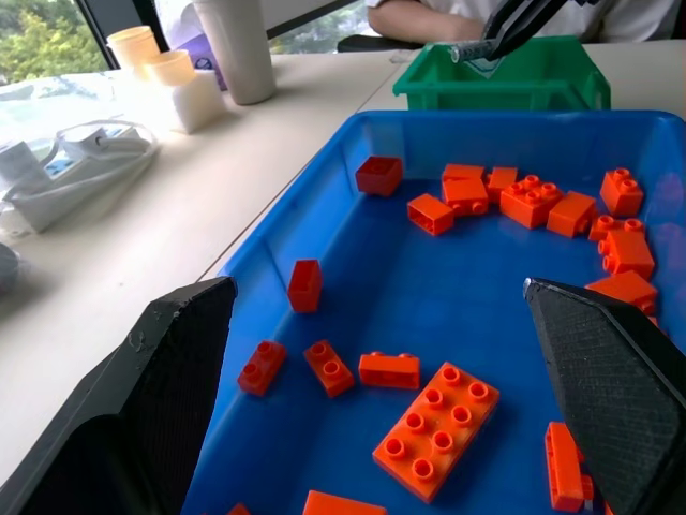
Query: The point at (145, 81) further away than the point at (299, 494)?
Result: yes
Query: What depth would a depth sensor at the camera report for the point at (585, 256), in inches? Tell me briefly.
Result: About 10.4 inches from the camera.
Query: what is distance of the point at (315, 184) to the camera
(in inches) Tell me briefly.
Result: That's 11.7 inches.
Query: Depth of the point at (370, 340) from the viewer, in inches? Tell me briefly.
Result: Close to 9.7 inches.
